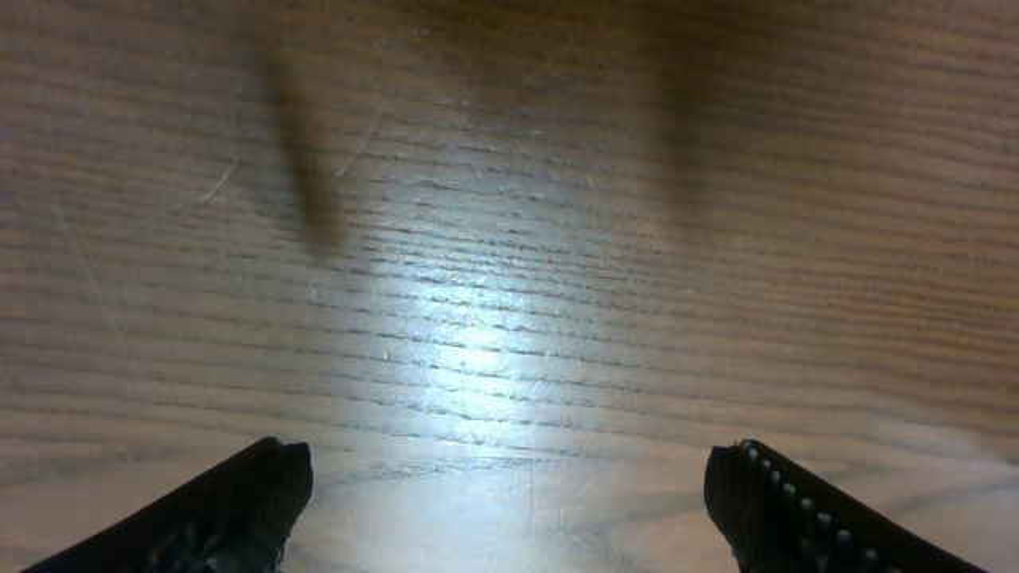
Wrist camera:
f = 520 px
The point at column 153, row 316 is 0.0 cm above the table.
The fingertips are 4.6 cm off the table.
